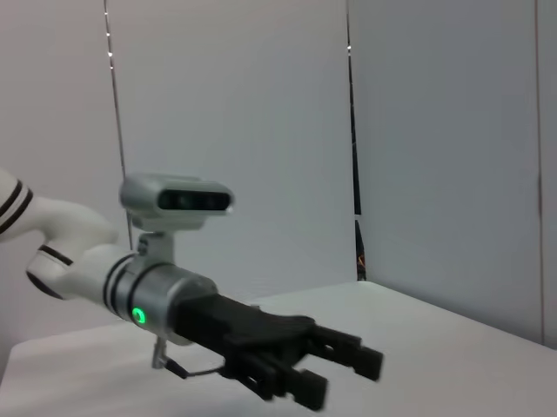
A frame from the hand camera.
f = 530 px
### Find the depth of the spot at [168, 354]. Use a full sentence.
From where the picture was taken, the spot at [168, 354] is about 676 millimeters away.

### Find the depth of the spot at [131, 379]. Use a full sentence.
From where the picture was taken, the spot at [131, 379] is about 606 millimeters away.

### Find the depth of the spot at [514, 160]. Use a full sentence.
From where the picture was taken, the spot at [514, 160] is about 654 millimeters away.

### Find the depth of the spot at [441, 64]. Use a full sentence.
From where the picture was taken, the spot at [441, 64] is about 746 millimeters away.

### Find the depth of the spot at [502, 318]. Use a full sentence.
From where the picture was taken, the spot at [502, 318] is about 709 millimeters away.

